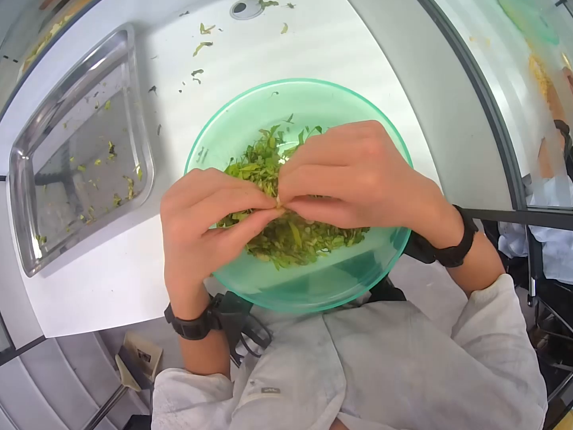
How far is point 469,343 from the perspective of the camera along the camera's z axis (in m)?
0.20

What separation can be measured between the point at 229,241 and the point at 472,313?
297mm

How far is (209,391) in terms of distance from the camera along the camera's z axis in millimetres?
246

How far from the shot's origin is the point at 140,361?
114.6 cm

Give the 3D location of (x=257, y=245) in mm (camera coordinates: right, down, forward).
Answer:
(-34, 36, 285)

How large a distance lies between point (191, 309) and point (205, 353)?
0.10 m

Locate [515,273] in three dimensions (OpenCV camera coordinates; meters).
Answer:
(0.789, 0.200, 0.543)

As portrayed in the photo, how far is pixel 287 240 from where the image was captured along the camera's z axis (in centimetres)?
29.3

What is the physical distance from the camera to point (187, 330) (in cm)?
24.0

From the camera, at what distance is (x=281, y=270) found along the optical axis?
28.8cm

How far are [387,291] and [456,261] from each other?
0.886ft

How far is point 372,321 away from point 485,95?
1.039ft

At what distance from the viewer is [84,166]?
1.045 ft

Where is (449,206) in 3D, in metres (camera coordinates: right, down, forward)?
(0.160, -0.009, 0.201)

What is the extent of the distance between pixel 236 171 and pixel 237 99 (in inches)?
3.26

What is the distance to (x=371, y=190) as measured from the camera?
0.14 m

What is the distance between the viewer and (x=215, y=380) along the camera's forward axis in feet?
0.91
